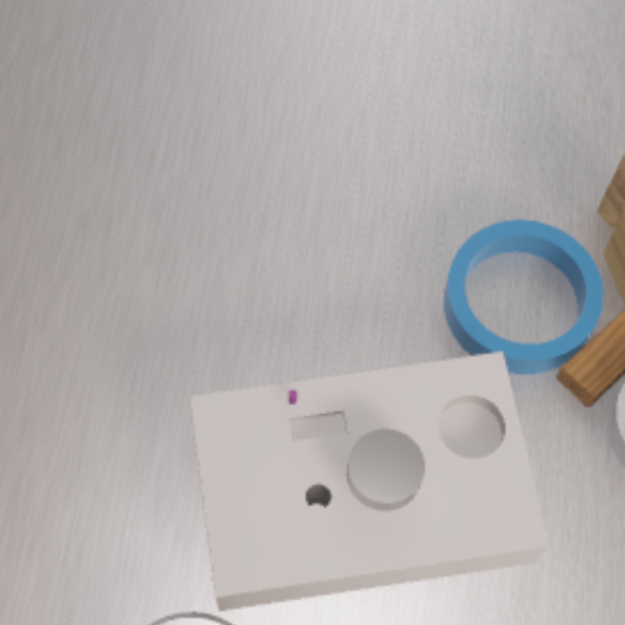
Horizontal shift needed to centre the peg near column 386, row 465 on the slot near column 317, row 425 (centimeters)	4.8
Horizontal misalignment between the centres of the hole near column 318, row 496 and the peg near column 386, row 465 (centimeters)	4.0
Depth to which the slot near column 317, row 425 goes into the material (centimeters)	0.4
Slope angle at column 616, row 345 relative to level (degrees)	0
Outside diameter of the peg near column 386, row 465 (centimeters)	4.3
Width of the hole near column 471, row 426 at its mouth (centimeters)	3.9
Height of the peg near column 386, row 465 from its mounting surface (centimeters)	1.7
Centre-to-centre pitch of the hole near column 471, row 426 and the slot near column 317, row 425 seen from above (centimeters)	8.9
